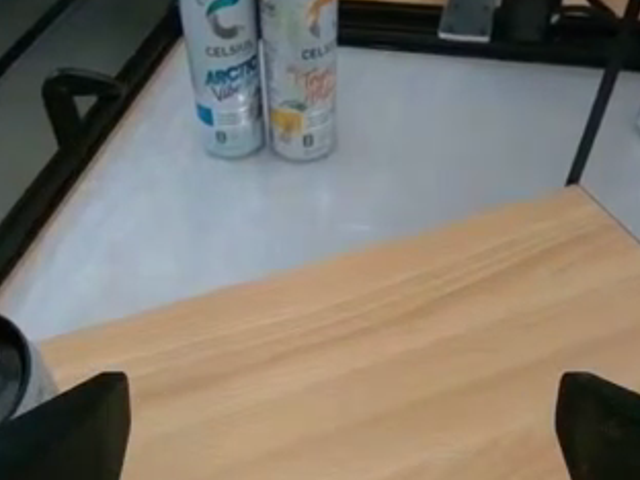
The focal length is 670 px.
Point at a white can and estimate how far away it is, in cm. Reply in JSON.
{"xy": [300, 3], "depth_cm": 46.6}
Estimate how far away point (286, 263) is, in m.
0.492
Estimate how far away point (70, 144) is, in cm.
58.4
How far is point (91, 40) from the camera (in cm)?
258.1
